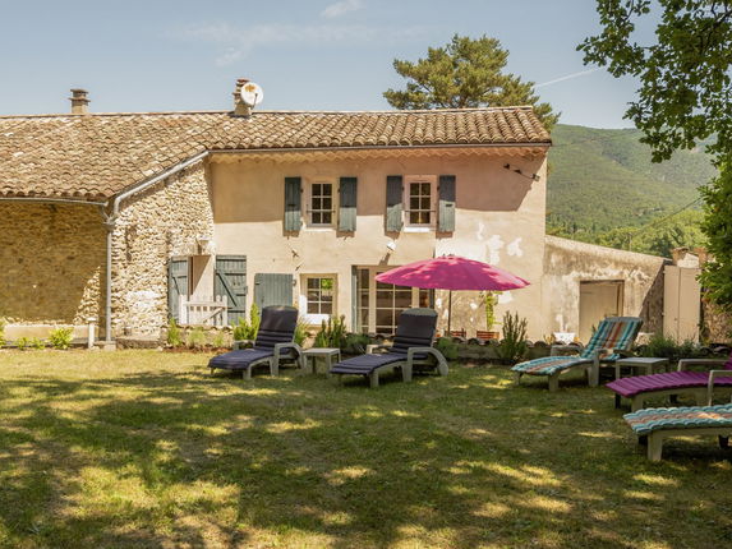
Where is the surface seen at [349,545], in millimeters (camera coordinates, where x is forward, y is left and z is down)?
(4066, 95, 1535)

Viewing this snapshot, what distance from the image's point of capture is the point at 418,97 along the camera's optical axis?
31288 mm

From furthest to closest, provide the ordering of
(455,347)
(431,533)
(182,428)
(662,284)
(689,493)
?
(662,284) → (455,347) → (182,428) → (689,493) → (431,533)

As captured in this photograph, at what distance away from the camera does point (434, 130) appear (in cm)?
1599

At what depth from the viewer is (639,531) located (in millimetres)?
4315

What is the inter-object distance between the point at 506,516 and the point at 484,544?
481 millimetres

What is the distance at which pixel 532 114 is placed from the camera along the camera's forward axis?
17.1 m

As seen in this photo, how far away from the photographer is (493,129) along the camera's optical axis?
15.7 meters

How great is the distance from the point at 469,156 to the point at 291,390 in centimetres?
834

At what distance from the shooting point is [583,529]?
14.3ft

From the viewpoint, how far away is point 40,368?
34.5ft

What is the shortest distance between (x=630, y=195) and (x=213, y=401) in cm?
6311

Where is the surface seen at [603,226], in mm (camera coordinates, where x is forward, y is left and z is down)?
(56980, -18535, -3748)

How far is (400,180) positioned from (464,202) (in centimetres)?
146

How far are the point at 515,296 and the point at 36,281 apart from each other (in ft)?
32.6

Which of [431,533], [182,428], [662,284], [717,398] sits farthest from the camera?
[662,284]

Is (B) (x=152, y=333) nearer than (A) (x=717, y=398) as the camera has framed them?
No

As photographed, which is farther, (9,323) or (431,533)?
(9,323)

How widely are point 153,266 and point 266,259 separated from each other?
2677 millimetres

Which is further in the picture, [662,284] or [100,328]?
[662,284]

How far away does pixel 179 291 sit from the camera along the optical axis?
49.3 feet

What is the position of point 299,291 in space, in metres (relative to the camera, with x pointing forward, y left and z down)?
(16.19, 1.50, 0.39)

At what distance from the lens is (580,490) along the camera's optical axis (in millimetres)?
5064
